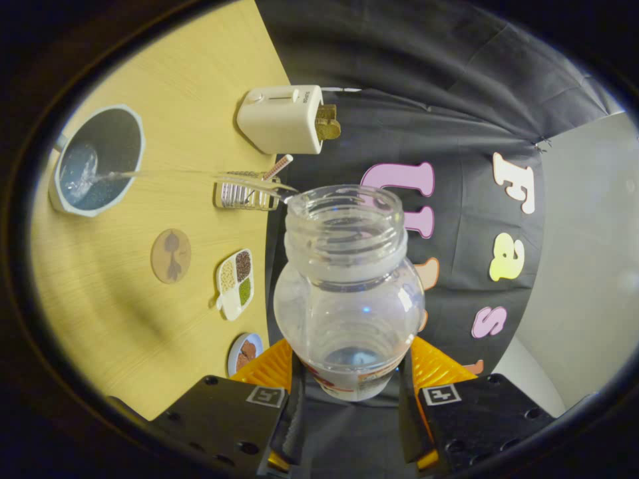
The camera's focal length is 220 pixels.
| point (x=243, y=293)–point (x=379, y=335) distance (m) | 0.457 |
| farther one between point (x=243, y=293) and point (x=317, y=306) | point (x=243, y=293) |
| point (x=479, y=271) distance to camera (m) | 0.728 |
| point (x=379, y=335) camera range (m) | 0.074 |
